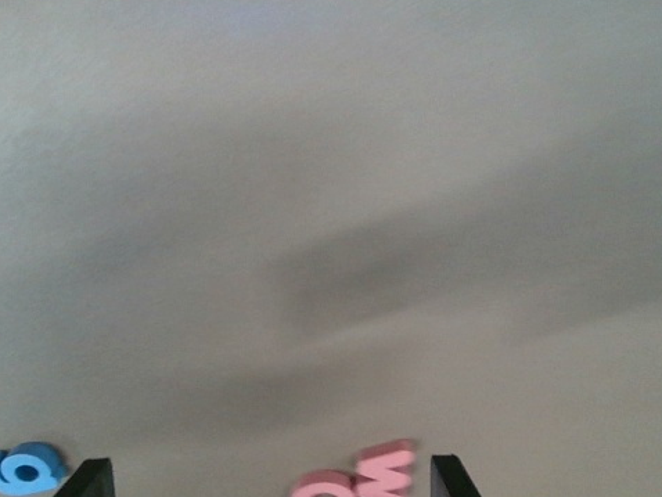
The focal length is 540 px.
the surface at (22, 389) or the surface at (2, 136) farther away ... surface at (22, 389)
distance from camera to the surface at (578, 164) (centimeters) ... 20.3
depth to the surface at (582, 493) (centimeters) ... 26.0
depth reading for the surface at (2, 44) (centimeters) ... 18.3
